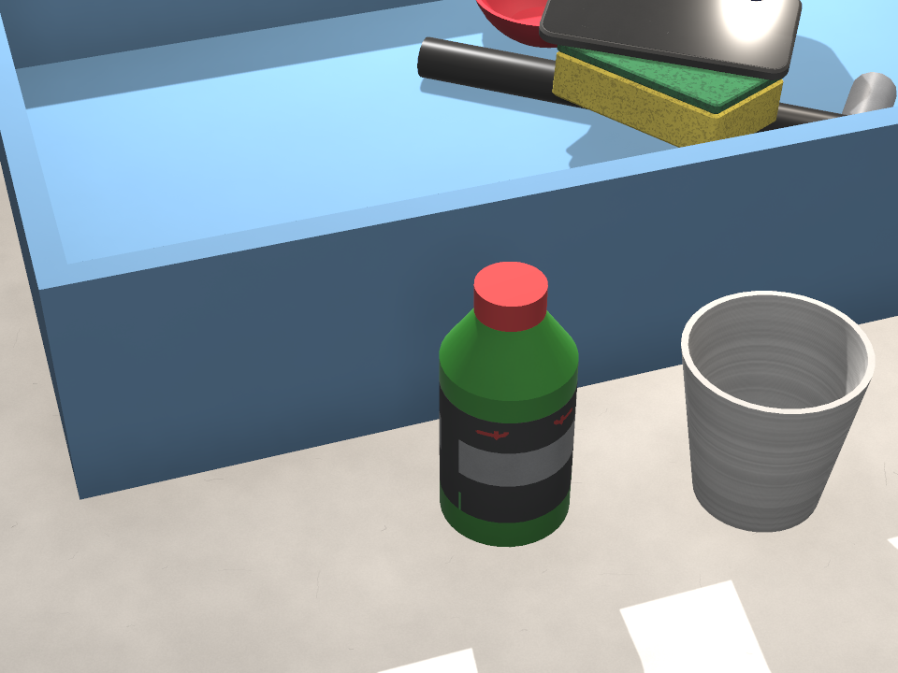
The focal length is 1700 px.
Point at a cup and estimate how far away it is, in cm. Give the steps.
Pixel: (776, 369)
Edges: (709, 513), (802, 295)
Size in pixels = √((802 - 709)² + (513 - 295)²) = 237 px
Physical size ≈ 10.5 cm
Depth = focal length · physical size / size in pixels = 1700 · 10.5 / 237 = 75.3 cm
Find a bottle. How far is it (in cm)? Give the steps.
Pixel: (507, 412)
Edges: (439, 404), (575, 404)
Size in pixels = 575 - 439 = 136 px
Physical size ≈ 5.7 cm
Depth = focal length · physical size / size in pixels = 1700 · 5.7 / 136 = 71.2 cm
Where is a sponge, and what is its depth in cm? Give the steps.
Pixel: (666, 96)
Edges: (553, 86), (775, 120)
Size in pixels = √((775 - 553)² + (120 - 86)²) = 225 px
Physical size ≈ 12.7 cm
Depth = focal length · physical size / size in pixels = 1700 · 12.7 / 225 = 96.0 cm
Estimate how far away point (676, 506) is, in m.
0.76
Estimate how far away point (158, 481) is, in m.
0.77
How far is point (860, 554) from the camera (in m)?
0.74
